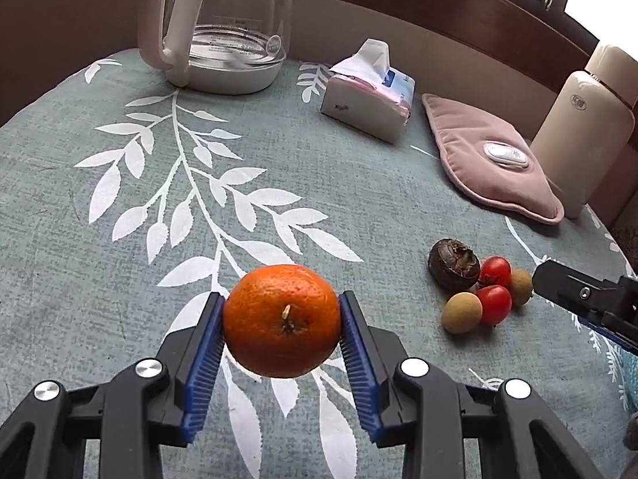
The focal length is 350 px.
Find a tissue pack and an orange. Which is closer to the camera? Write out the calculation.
Tissue pack: at (369, 95), depth: about 35.1 cm
Orange: at (280, 317), depth: about 10.1 cm
Comparison: 10.1 < 35.1
Closer to the camera: orange
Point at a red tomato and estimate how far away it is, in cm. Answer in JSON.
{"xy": [492, 297], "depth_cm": 19.9}
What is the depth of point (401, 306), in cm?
20.8
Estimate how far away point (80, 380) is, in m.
0.13
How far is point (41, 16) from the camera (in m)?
0.48
